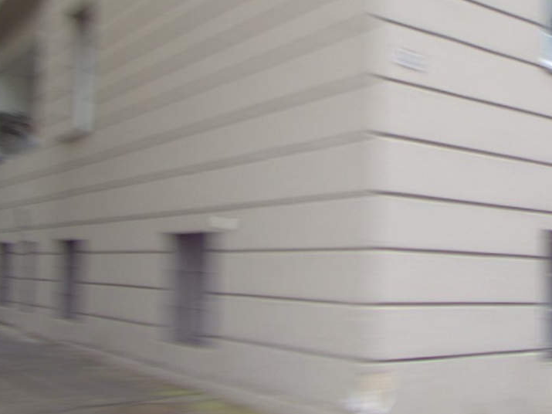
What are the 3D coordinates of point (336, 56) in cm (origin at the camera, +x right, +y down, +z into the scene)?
(40, -96, 509)

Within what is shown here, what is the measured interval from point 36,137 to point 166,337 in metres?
4.84

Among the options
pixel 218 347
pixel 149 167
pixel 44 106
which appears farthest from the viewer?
pixel 44 106

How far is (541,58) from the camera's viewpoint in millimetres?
5544

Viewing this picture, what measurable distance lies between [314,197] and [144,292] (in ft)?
9.43

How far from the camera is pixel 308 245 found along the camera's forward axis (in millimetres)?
5192

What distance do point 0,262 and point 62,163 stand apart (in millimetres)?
3331

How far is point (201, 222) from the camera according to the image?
6.57m

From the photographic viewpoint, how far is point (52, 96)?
10473 mm

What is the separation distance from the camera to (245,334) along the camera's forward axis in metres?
5.85

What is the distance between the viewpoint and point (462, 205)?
5.02m

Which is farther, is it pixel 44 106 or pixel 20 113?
pixel 20 113

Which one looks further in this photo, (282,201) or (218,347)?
(218,347)

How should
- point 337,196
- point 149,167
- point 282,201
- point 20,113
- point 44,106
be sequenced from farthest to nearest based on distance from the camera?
point 20,113 → point 44,106 → point 149,167 → point 282,201 → point 337,196

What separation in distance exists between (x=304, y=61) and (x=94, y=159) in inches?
165

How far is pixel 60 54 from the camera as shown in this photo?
10268 mm

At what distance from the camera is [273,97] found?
18.7 ft

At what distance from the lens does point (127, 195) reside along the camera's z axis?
8.01m

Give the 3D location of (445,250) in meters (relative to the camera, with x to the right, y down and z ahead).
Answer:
(1.11, 0.27, 4.91)

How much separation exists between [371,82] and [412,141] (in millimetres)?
443

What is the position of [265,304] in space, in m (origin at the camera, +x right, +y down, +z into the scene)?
(-0.07, 0.68, 5.61)

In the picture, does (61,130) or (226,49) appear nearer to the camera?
(226,49)

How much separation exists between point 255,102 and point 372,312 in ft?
6.74
